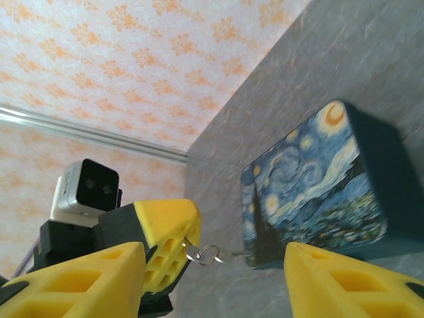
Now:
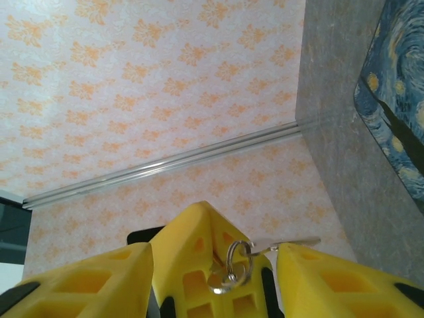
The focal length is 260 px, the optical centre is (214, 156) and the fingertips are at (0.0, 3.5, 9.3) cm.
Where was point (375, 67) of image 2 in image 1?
[262, 164]
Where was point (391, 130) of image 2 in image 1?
[252, 200]
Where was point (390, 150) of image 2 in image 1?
[246, 209]
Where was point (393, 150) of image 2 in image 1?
[248, 210]
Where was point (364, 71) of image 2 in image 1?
[256, 162]
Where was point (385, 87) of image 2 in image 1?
[260, 177]
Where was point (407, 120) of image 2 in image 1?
[261, 199]
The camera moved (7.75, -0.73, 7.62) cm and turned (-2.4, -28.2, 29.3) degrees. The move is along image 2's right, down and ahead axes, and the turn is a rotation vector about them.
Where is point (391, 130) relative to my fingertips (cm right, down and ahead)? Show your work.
Same point in image 1: (252, 200)
Lens distortion: small, but the point shifts too little to triangulate reliably
Depth: about 18.0 cm
Right of the camera = (x - centre x) * depth / focal length = (391 - 214) * 18.0 / 260 = 12.3 cm
Down from the camera = (y - centre y) * depth / focal length = (130 - 156) * 18.0 / 260 = -1.8 cm
From the fingertips = (right, down, depth) - fingertips = (12.3, -1.8, 18.0) - (0.0, 3.5, 9.3) = (12.3, -5.3, 8.7) cm
If I closed now, would that point be between the fingertips? no
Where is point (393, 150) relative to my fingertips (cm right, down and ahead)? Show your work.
Same point in image 1: (248, 210)
Lens distortion: small, but the point shifts too little to triangulate reliably
Depth: about 18.4 cm
Right of the camera: about 12.8 cm
Down from the camera: about -0.5 cm
From the fingertips = (right, down, depth) - fingertips = (12.8, -0.5, 18.4) - (0.0, 3.5, 9.3) = (12.8, -4.0, 9.1) cm
If I closed now, would that point be between the fingertips? no
